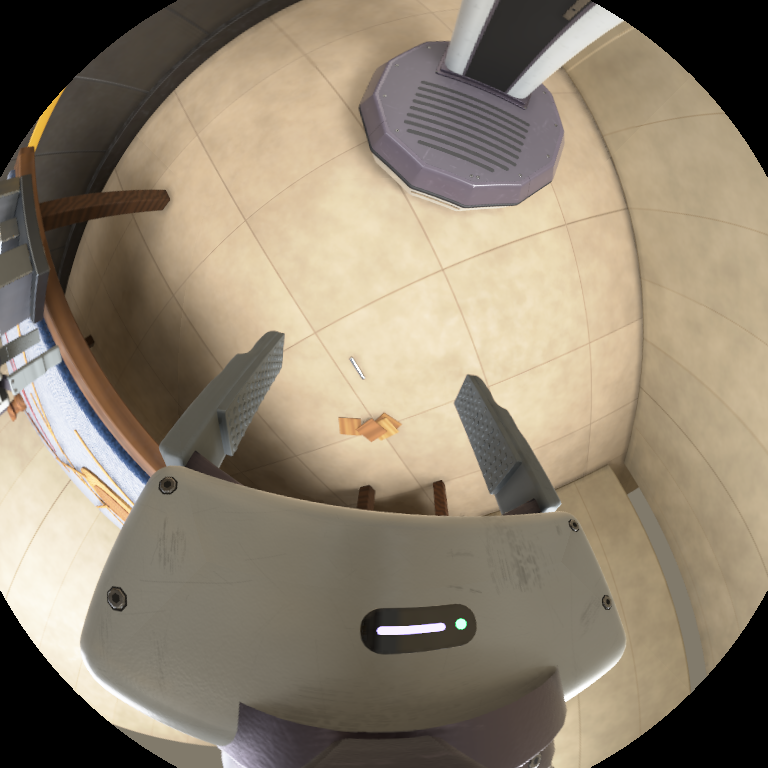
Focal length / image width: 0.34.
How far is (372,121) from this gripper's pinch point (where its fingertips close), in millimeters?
654

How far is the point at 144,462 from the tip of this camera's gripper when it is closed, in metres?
0.485

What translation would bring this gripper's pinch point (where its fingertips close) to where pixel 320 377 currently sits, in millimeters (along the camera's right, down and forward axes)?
(-249, -18, 882)

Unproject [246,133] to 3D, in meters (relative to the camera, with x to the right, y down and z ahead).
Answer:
(-0.477, -0.869, 0.520)

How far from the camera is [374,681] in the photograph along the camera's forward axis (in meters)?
0.019

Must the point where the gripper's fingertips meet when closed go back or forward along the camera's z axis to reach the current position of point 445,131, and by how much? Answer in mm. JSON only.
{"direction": "forward", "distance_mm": 230}

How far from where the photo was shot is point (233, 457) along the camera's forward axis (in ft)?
4.476

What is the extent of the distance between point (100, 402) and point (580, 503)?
205.8 cm

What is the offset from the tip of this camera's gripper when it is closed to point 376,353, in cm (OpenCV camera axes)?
(-2.3, -10.4, 81.3)

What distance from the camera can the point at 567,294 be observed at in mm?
773

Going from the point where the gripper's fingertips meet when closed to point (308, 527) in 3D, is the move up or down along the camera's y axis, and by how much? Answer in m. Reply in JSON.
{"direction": "down", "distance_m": 0.032}

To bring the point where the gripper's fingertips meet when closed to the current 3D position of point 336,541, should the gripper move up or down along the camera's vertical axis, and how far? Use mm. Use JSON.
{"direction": "down", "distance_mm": 34}

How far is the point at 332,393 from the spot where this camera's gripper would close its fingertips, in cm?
94.3

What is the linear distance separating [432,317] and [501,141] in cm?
60.5

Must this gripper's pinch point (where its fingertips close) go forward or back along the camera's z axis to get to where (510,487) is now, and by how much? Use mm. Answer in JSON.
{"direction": "back", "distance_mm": 53}

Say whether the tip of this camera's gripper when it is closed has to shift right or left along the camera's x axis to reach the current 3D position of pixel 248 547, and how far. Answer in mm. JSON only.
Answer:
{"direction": "left", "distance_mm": 17}

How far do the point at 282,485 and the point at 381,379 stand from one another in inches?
39.24

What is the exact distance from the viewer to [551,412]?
105.5 centimetres

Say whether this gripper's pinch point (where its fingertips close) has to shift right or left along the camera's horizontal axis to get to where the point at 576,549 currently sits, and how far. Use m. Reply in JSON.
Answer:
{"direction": "right", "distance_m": 0.052}

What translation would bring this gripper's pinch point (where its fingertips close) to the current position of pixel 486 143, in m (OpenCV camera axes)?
(0.234, -0.530, 0.233)
